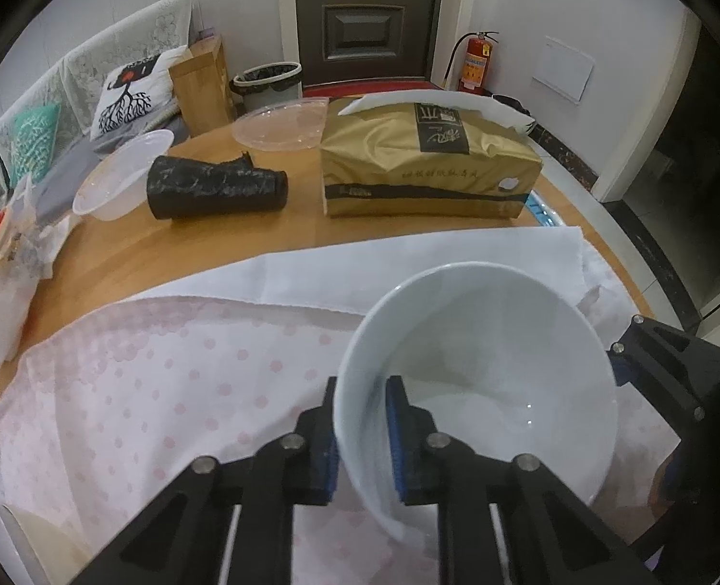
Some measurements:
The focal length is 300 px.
**is the camera less than 2000 mm away from pixel (331, 90)**
Yes

**Camera distance of pixel (236, 345)?**
I'd estimate 158 mm.

**I'm trying to tell which is farther from the camera, pixel (295, 436) or pixel (615, 314).**
Pixel (615, 314).

**Would you say pixel (471, 400) sits under 60 mm away from the camera?**
No

**how far away is pixel (500, 192) from the camera in this shot**
189 mm.

**Give me the depth of pixel (332, 453).**
The depth is 76 mm.

